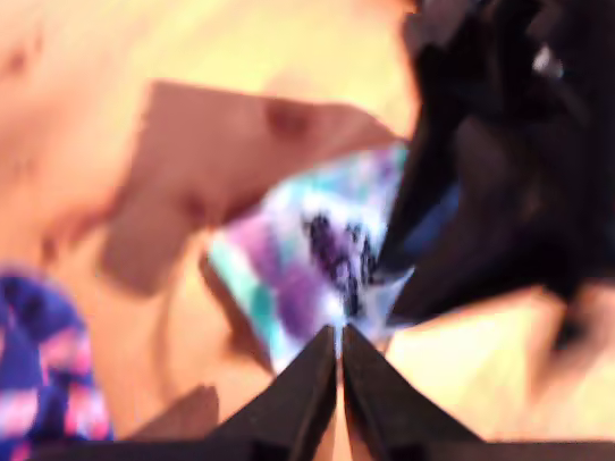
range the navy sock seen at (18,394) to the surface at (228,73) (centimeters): 18
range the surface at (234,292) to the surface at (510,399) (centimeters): 15
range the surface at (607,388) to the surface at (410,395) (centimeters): 24
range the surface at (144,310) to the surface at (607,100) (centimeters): 21
